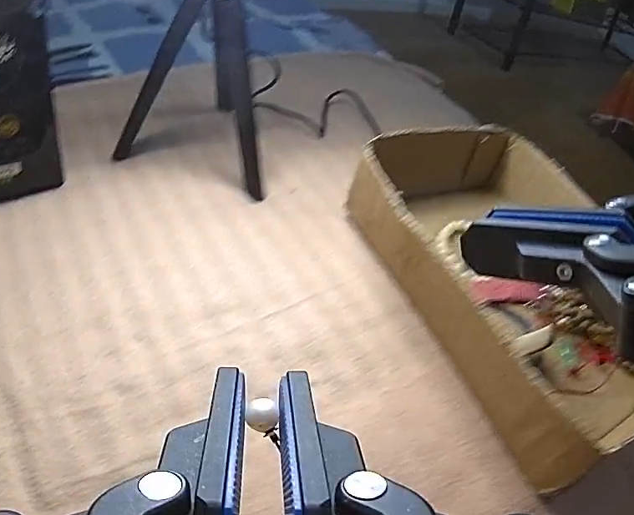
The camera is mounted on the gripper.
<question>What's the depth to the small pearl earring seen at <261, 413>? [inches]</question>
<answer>Approx. 4.6 in</answer>
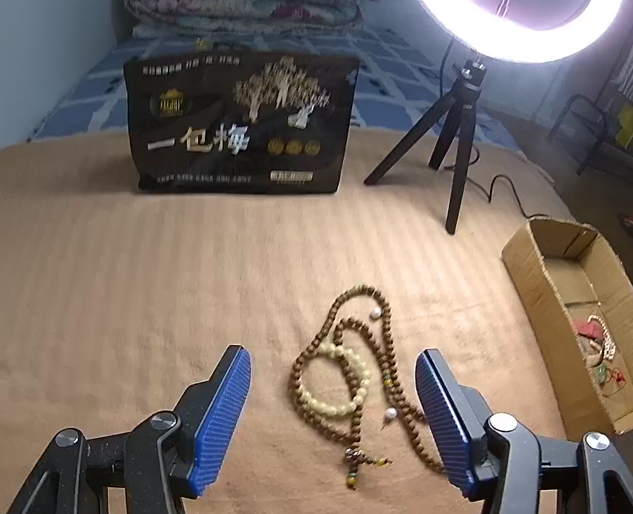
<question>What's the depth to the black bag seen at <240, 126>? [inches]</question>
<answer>Approx. 13.2 in</answer>
